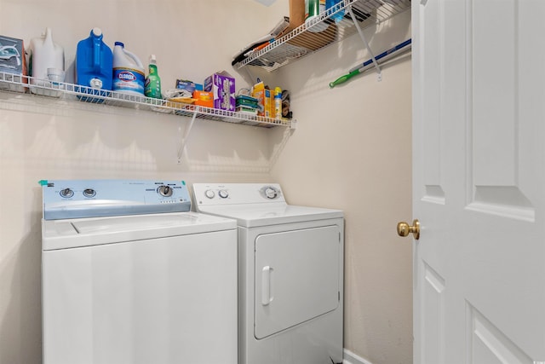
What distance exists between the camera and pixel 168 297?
1.20m

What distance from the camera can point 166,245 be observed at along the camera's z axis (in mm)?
1211

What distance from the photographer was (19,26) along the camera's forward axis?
5.00ft

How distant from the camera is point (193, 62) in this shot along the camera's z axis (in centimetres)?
212

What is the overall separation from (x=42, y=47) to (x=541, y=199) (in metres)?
1.97

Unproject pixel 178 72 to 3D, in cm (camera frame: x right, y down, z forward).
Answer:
(-66, -76, 205)

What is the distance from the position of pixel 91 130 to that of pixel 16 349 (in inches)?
47.5

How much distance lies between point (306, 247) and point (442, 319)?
3.18 ft

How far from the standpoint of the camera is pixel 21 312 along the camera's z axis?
1.51m

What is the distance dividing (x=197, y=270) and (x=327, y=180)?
111 centimetres

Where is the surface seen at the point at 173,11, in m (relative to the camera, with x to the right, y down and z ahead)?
(-0.69, -1.18, 2.03)

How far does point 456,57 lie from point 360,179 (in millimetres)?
1207

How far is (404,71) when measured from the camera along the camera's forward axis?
62.2 inches

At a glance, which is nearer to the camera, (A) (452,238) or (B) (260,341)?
(A) (452,238)

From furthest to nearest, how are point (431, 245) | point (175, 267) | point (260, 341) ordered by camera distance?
point (260, 341), point (175, 267), point (431, 245)

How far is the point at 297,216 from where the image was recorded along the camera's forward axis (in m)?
1.63

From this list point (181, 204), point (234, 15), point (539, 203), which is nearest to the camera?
point (539, 203)

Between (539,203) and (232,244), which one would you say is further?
(232,244)

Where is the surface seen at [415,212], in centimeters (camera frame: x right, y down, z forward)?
(48, 10, 99)

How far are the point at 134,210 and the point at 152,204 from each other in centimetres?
11

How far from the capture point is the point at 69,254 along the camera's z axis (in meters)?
1.02

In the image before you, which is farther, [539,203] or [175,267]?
[175,267]

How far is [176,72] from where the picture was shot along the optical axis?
6.70 ft
